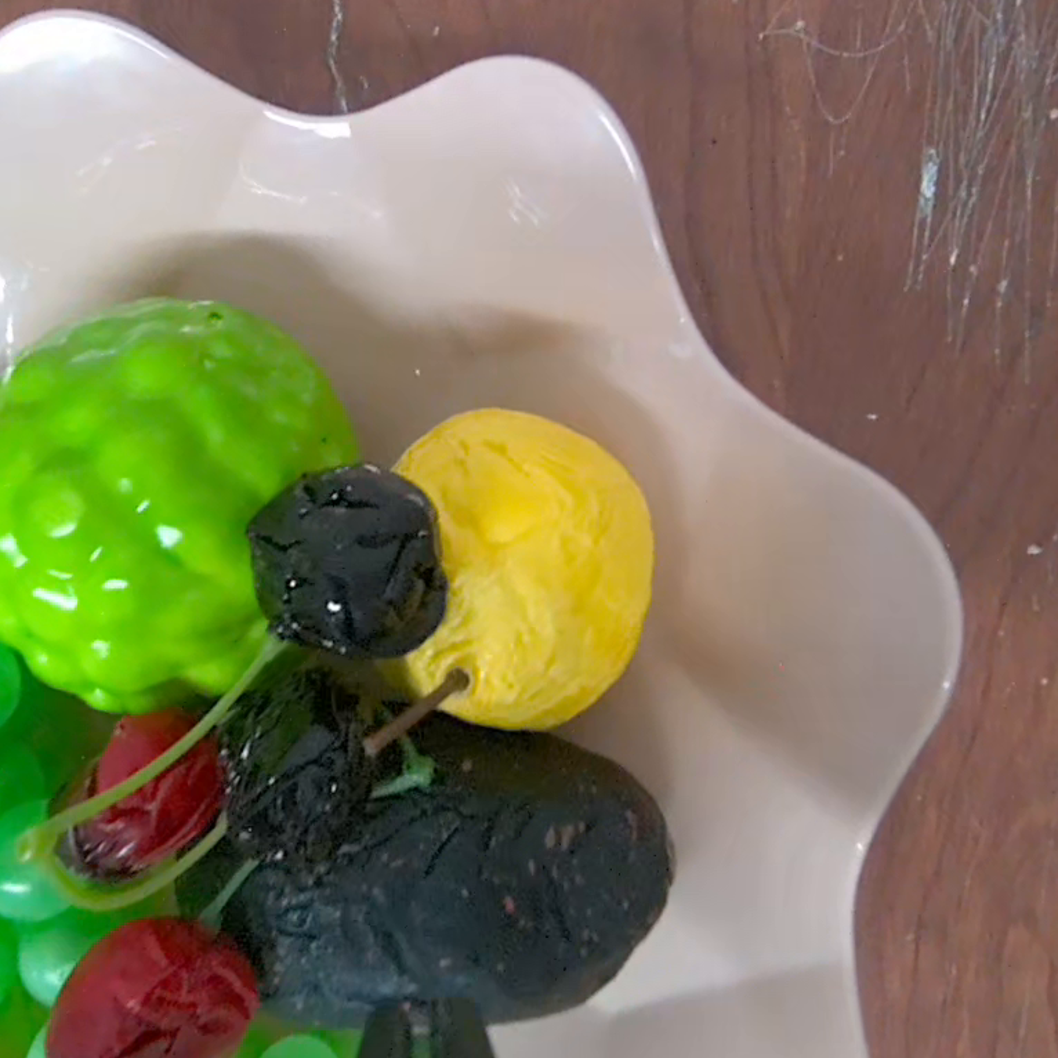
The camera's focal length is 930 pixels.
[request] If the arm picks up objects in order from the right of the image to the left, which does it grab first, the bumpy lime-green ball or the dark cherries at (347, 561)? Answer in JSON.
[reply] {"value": "the dark cherries"}
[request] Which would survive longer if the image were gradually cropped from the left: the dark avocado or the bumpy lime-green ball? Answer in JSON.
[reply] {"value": "the dark avocado"}
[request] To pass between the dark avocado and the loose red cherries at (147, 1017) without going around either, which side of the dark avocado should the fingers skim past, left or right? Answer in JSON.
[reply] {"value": "left"}
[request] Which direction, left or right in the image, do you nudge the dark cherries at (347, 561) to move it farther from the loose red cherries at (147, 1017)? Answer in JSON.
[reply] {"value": "right"}
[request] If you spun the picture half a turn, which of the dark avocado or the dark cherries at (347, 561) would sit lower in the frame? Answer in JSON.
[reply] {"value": "the dark cherries"}
